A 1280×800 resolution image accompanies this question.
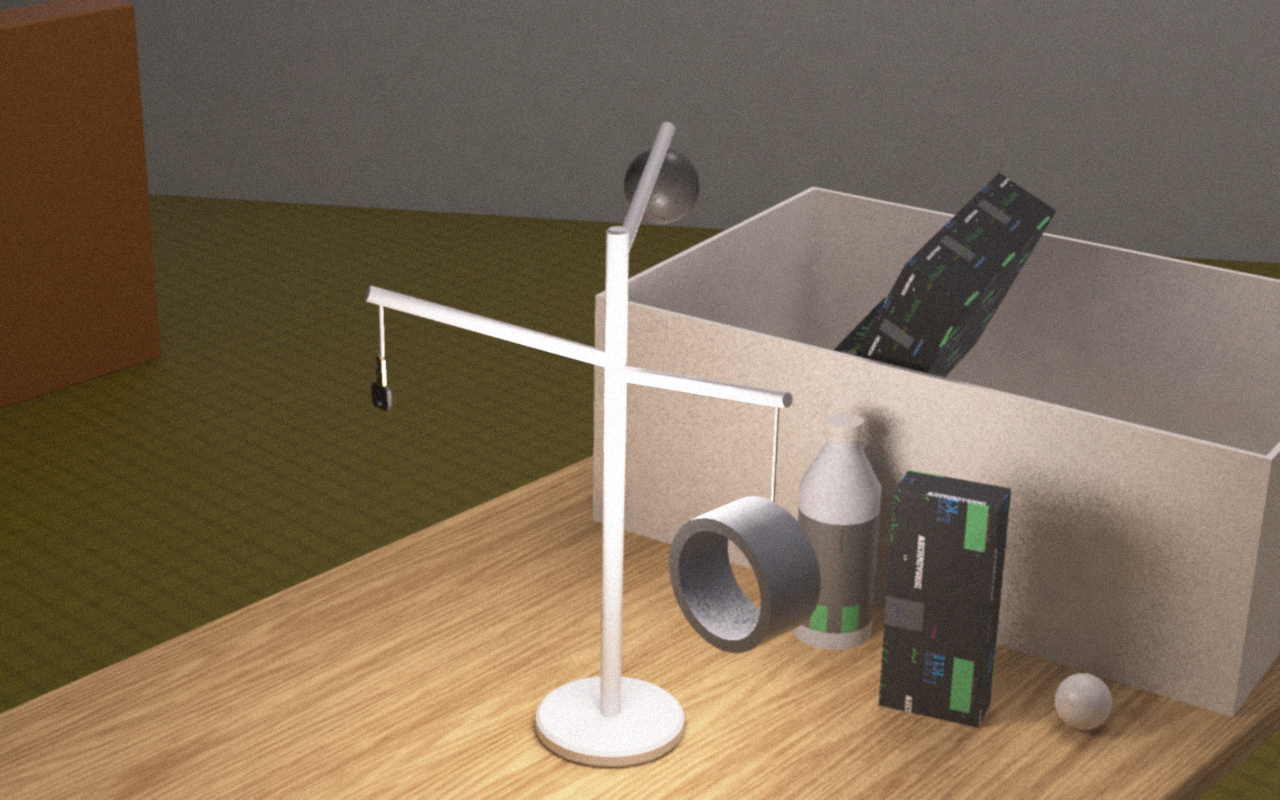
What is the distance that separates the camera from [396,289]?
4.262 m

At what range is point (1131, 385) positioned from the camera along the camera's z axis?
2001mm

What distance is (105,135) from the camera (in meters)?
3.660

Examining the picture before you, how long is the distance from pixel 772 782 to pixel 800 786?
2.1 centimetres

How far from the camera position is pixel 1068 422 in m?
1.606

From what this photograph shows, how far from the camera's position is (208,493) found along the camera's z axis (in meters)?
3.359

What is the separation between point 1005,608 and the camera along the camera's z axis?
5.550 ft

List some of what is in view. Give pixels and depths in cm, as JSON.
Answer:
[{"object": "ball", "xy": [1083, 701], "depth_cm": 156.5}]

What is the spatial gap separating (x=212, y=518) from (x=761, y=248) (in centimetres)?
149.7

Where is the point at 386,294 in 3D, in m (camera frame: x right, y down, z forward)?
(-0.171, -0.071, 1.395)

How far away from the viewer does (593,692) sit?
1599 mm

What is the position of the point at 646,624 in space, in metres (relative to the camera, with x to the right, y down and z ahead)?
(0.005, 0.187, 1.728)

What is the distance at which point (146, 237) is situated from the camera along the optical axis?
3.788 metres

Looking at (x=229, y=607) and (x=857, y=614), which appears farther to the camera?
(x=229, y=607)

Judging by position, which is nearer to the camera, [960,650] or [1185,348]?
[960,650]

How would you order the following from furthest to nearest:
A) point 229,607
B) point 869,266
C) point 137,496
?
point 137,496 → point 229,607 → point 869,266

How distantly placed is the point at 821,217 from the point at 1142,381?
1.210 feet

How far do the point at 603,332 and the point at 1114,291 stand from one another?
510mm
